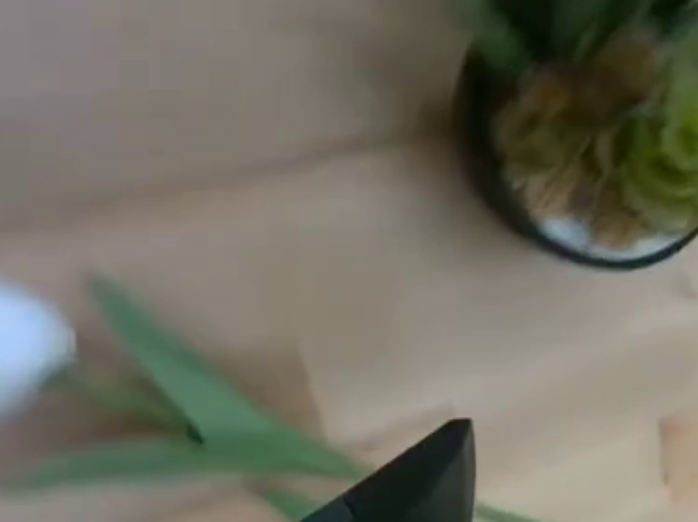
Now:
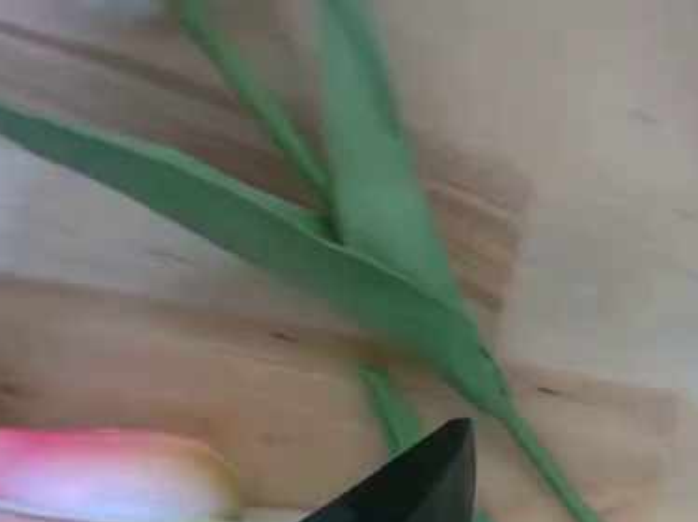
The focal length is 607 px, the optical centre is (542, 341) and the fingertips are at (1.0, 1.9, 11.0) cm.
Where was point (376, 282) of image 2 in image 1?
[234, 446]
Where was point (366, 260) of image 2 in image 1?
[221, 437]
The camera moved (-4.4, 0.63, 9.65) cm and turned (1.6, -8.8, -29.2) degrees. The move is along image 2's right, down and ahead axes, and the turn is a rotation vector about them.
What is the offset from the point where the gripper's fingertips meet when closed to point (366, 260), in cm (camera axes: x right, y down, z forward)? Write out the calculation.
Match in image 1: (221, 437)
Lens distortion: small
Corrected for the turn = (221, 437) rotated by (-1.6, 8.8, 29.2) degrees = (319, 311)
Disparity in y = 311 − 260 = 51 px
Pixels from centre = 311 − 341 = -30 px
Depth = (focal length × move down − pixels from centre × move ahead) / disparity = (607 × 0.63 − (-30) × 9.65) / 51 = (382.41 − (-289.5)) / 51 = 671.91 / 51 = 13.2 cm
Right of the camera = (x − centre x) × depth / focal length = (366 − 542) × 13.2 / 607 = -3.8 cm
Down from the camera = (y − centre y) × depth / focal length = (260 − 341) × 13.2 / 607 = -1.8 cm
Offset = (right, down, depth) − fingertips = (-3.8, -1.8, 13.2) − (1.0, 1.9, 11.0) = (-4.8, -3.7, 2.2) cm
Between the fingers? no
